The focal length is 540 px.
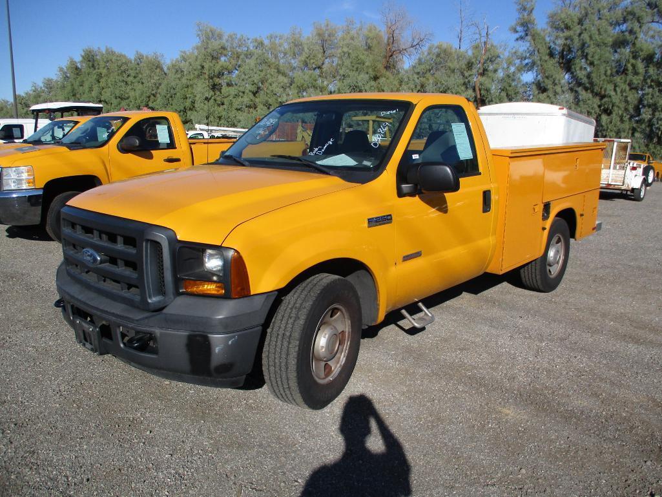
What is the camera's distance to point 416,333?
4.74 m

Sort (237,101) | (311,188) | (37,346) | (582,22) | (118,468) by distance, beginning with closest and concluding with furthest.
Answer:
(118,468) < (311,188) < (37,346) < (582,22) < (237,101)

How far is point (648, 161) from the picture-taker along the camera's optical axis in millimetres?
18422

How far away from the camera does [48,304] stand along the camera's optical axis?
5.24 m

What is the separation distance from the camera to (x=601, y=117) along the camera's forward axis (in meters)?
30.2

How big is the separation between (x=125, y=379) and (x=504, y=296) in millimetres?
3920

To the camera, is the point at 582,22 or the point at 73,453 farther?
the point at 582,22

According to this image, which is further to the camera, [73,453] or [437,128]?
[437,128]

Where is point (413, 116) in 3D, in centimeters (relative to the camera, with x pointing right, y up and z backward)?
(61, 98, -401)

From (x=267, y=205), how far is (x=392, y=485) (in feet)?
5.40

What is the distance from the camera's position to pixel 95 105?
14773 mm

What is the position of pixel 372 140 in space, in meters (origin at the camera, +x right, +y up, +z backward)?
(0.30, 0.79, -4.00)

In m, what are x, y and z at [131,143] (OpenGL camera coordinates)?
(-2.90, 1.53, -7.89)

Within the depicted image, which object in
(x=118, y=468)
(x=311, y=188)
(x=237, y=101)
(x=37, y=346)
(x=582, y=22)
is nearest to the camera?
(x=118, y=468)

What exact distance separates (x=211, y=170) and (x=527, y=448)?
2.86m

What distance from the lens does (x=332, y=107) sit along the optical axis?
4.47m

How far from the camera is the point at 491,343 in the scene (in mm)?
4582

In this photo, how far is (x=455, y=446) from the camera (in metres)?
3.11

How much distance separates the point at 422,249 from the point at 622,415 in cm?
168

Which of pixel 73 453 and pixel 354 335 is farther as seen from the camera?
pixel 354 335

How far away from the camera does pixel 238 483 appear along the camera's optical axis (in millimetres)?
2770

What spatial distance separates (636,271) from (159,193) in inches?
249

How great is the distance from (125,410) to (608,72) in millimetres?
32510
